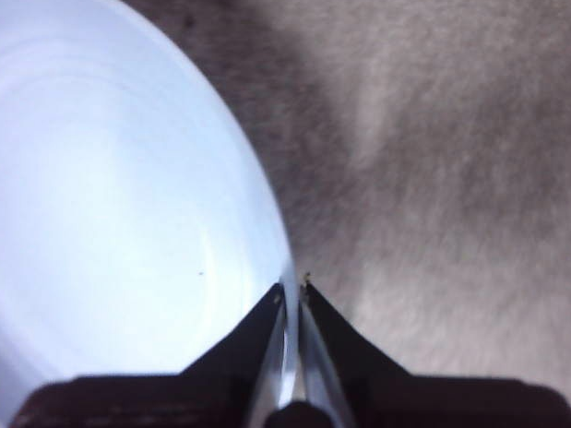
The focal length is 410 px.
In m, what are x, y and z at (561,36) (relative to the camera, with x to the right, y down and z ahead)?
(0.070, -0.045, 0.104)

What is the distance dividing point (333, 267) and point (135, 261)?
7.8 centimetres

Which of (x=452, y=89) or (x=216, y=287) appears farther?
(x=216, y=287)

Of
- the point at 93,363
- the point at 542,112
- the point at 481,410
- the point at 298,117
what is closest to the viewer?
the point at 481,410

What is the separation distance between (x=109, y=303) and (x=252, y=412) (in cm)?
11.5

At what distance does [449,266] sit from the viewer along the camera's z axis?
130 millimetres

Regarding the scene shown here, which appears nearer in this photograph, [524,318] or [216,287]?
[524,318]

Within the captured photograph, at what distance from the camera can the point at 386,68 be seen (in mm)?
120

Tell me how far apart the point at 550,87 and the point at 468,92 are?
0.78 inches

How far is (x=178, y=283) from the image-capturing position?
160 millimetres

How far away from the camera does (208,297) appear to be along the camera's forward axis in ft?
0.518

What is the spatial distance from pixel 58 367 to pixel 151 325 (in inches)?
2.11

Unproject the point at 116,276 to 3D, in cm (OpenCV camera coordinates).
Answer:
(-6.7, 2.5, 16.8)

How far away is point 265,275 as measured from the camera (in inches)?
5.80

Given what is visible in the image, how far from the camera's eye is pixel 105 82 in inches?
5.79

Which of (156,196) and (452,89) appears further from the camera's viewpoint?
(156,196)

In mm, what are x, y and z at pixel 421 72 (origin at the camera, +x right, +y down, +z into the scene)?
(38, -40, 117)

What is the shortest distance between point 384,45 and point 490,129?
3.8 centimetres

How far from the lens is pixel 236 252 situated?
149mm

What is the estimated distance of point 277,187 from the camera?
0.465 ft

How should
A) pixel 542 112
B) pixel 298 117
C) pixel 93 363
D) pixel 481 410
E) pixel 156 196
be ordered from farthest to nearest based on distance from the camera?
1. pixel 93 363
2. pixel 156 196
3. pixel 298 117
4. pixel 542 112
5. pixel 481 410

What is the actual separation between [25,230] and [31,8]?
8.5 cm

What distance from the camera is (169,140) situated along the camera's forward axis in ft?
0.479
